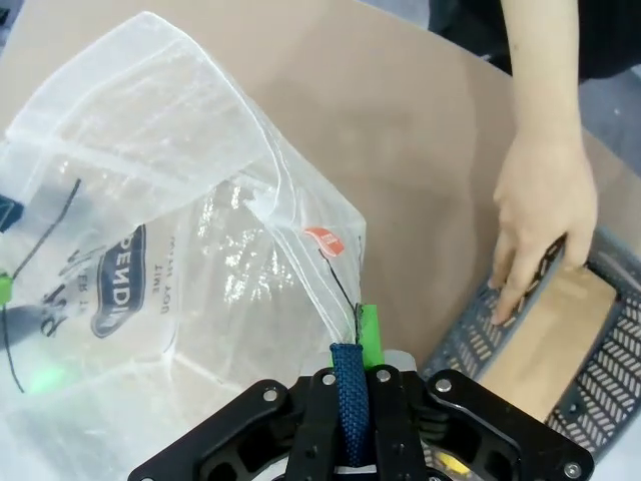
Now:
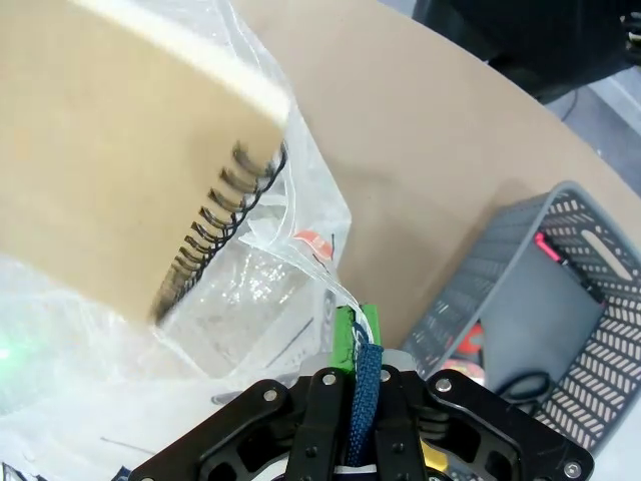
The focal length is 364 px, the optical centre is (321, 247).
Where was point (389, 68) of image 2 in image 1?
[402, 86]
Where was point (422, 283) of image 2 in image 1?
[446, 299]
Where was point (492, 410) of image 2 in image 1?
on the gripper
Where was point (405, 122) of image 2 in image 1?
[422, 144]
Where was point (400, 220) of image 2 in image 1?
[423, 243]
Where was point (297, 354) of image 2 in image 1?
hidden
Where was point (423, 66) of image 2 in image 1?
[437, 80]
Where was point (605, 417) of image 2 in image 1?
[616, 418]
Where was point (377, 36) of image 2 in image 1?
[387, 51]
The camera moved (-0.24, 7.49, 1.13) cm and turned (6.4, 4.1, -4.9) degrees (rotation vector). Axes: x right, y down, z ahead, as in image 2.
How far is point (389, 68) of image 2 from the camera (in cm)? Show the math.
Match in image 1: (402, 86)
Lens distortion: too large to triangulate
Depth by eye ≈ 36.3 cm
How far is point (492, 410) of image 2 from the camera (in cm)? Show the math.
Match in image 1: it moves with the camera, so can't triangulate
Depth by eye ≈ 8.1 cm
